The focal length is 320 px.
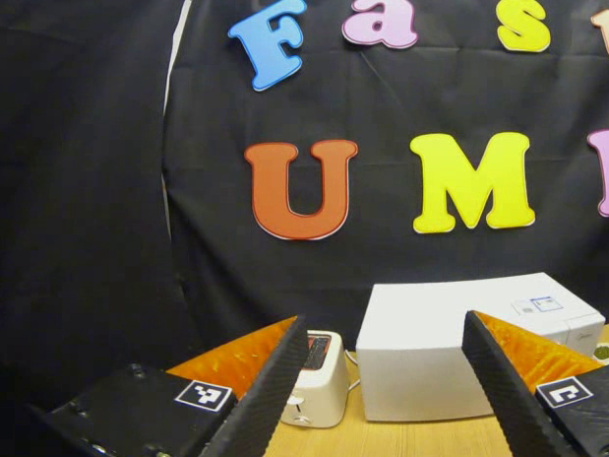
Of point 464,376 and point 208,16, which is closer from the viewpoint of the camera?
point 464,376

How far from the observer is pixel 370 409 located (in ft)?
1.476

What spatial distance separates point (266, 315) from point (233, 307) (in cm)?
10.1

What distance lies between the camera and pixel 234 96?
0.828 m

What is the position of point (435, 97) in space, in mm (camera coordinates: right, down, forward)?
(327, -383, 694)

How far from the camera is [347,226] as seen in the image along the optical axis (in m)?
0.790

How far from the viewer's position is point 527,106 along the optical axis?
2.052ft

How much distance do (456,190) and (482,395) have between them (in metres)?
0.558

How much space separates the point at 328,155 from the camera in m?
0.785

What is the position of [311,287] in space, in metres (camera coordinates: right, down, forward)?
(0.013, 0.175, 0.820)

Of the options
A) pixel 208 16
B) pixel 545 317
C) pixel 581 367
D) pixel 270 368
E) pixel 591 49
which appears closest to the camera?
pixel 581 367

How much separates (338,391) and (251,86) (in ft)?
2.872

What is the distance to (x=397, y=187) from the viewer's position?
2.484 ft

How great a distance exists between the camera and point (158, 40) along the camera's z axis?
73.7cm

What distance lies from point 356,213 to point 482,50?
2.075ft

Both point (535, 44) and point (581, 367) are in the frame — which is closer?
point (581, 367)

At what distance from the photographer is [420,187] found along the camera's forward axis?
0.745 metres

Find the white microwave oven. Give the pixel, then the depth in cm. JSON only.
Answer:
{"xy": [442, 357], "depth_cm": 37.8}
